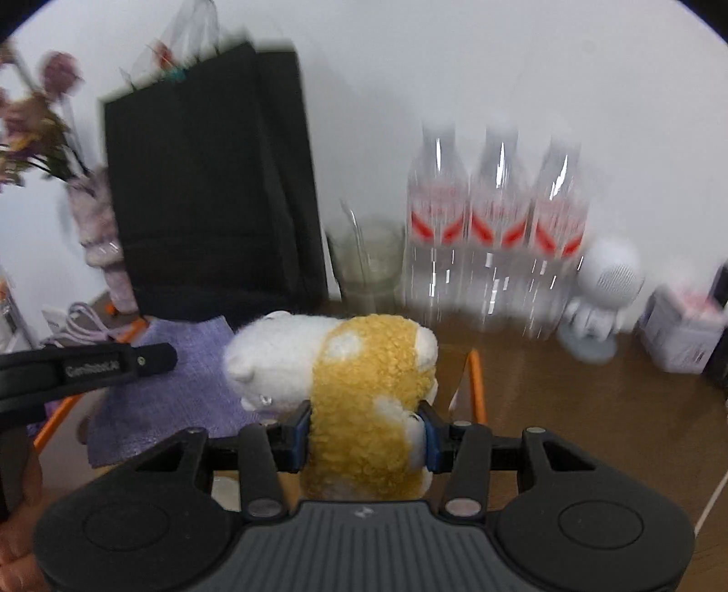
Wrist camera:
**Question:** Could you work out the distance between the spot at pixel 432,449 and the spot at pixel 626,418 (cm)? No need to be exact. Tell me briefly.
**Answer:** The distance is about 29cm.

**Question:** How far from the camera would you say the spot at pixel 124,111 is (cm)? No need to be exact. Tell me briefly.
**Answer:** Maybe 25cm.

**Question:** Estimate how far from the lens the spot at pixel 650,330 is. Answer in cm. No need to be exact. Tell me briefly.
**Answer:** It's about 33cm away.

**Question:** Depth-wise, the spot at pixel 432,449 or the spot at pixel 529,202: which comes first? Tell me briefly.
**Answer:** The nearer one is the spot at pixel 432,449.

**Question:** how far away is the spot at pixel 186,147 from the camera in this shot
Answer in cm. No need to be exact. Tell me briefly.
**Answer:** It's 27cm away.

